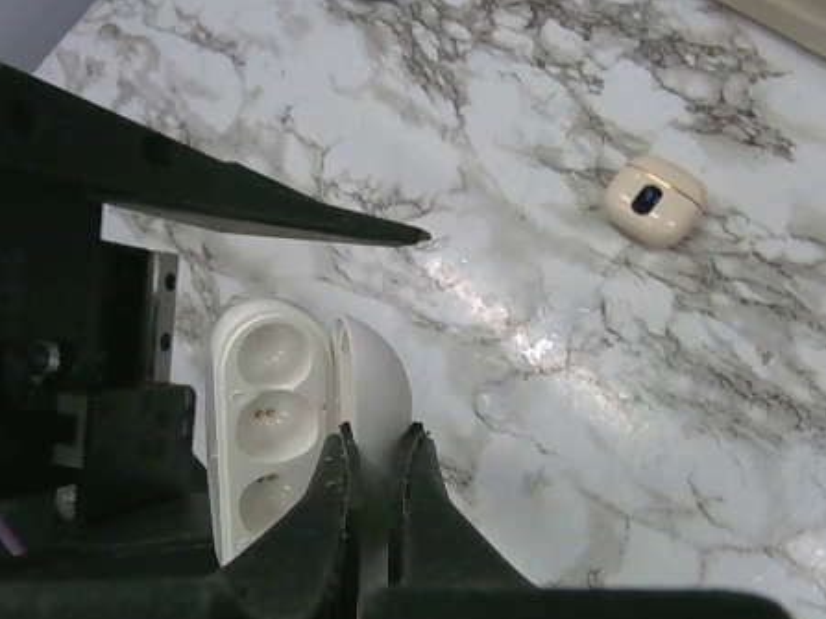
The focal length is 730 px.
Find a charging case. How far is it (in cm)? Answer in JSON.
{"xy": [287, 379], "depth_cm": 15.1}
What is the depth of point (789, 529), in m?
0.365
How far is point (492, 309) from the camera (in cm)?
44.5
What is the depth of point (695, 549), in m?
0.376
